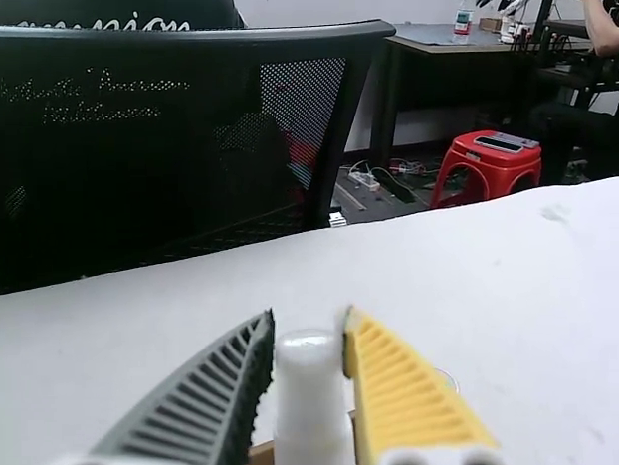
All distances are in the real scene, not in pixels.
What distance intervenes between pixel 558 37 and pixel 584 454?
5.802ft

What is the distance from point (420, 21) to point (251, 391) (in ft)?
7.645

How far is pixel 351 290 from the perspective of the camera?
0.377 metres

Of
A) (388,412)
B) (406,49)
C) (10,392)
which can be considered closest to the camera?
(388,412)

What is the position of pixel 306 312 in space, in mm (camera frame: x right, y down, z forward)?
(-3, 63, 354)

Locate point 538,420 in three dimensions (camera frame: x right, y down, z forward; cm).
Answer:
(14.1, 11.6, 27.8)

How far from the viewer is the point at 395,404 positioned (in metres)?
0.086

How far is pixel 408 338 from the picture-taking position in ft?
1.094

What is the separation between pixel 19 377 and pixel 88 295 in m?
0.084

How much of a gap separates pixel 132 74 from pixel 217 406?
372 millimetres

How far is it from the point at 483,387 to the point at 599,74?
1.591m

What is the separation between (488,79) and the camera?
2183mm

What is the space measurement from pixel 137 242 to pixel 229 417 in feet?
1.658

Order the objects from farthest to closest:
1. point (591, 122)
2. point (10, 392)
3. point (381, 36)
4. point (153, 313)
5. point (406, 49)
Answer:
point (406, 49)
point (591, 122)
point (381, 36)
point (153, 313)
point (10, 392)

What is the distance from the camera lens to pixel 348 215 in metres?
1.852

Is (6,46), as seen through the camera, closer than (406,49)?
Yes

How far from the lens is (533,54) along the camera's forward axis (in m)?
1.727

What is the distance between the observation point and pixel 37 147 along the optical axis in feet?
1.432

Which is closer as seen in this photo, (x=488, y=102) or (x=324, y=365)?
(x=324, y=365)

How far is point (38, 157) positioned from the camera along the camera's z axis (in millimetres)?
445

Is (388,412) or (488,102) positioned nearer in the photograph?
(388,412)

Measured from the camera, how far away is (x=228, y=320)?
0.344 meters

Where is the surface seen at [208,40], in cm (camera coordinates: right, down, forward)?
(-8.3, -15.9, 37.2)
